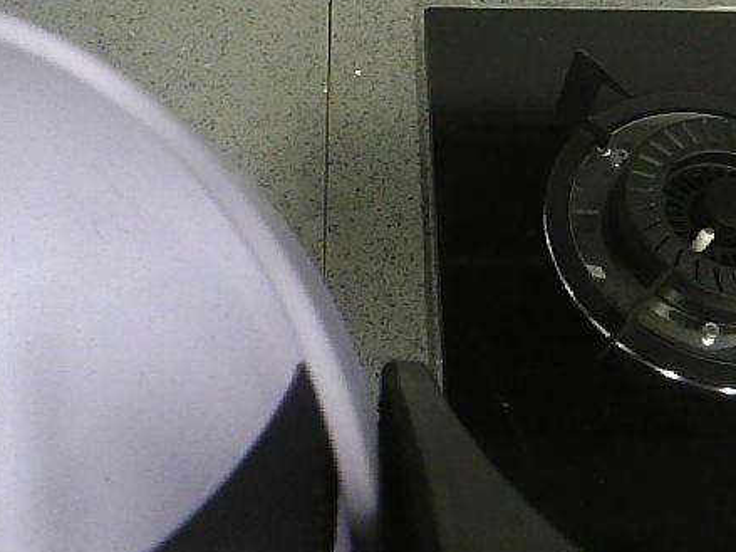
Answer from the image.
For this image, determine the depth of the spot at (611,532). Give it in millimeters. Just the number. -> 380
Identify the one closer to the camera: the black hob at pixel (500,175) or the spot at (155,531). -> spot at (155,531)
Camera-to-spot at (393,225) range (millimeters)? Just the number. -> 453
How far from the spot at (139,46) is the black hob at pixel (500,175) (millimeters)? Just the number. -> 239
Of the spot at (139,46) and the spot at (703,262), which is a longer way from the camera? -> spot at (139,46)
Where along the depth axis is the spot at (52,93), counting from the camera (millimeters)? Just the number. -> 140
The spot at (393,42) is how far from the camera (millimeters)? Just the number. -> 517
